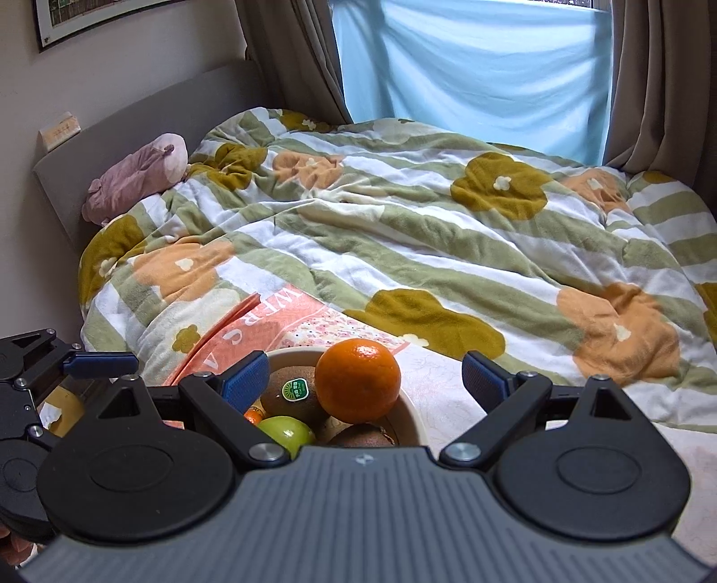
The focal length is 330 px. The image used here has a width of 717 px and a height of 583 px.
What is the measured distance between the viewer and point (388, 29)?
44.14 inches

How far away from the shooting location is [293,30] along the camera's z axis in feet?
3.586

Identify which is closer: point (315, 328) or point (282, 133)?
point (315, 328)

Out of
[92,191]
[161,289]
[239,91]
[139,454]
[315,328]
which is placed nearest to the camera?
[139,454]

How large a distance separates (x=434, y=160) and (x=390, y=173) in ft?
0.455

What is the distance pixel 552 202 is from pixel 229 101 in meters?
1.271

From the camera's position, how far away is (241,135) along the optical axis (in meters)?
1.117

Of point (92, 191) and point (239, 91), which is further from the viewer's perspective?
point (239, 91)

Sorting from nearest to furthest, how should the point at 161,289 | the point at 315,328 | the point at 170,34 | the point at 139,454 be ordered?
the point at 139,454 < the point at 315,328 < the point at 161,289 < the point at 170,34

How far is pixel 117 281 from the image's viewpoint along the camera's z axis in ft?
2.117

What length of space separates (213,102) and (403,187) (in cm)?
91.0

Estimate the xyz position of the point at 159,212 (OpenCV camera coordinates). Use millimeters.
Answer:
(-587, -182, 827)

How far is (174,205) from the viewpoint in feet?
2.779

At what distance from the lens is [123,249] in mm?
750

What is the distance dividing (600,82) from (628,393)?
43.47 inches

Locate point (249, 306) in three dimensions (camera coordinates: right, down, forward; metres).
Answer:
(-0.132, 0.035, 0.374)

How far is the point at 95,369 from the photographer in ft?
0.501

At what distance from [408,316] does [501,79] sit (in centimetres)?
106.3

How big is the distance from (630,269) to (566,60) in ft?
2.848

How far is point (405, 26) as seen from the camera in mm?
1081

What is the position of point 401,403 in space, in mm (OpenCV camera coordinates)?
(29, 95, 236)

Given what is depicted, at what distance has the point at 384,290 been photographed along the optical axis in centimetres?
63.6

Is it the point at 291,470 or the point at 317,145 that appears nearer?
the point at 291,470
